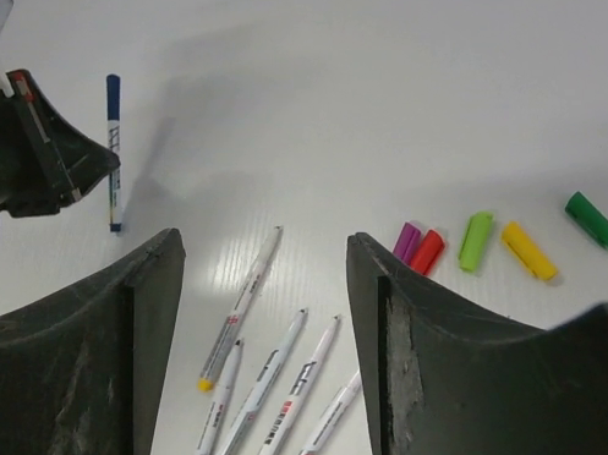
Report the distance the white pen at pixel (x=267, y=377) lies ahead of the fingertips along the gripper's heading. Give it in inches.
The white pen at pixel (x=267, y=377) is 0.9 inches ahead.
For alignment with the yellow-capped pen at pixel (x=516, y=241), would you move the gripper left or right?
Right!
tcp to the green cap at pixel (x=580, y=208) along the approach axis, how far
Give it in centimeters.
10.0 centimeters in the pointing direction.
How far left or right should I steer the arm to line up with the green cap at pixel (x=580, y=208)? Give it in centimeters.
Probably 19.3 centimeters right.
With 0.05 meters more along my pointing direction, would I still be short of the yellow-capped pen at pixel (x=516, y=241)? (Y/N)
Y
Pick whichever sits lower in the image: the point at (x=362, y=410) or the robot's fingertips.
In the image, the point at (x=362, y=410) appears lower than the robot's fingertips.
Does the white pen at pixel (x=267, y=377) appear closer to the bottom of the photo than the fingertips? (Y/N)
Y.
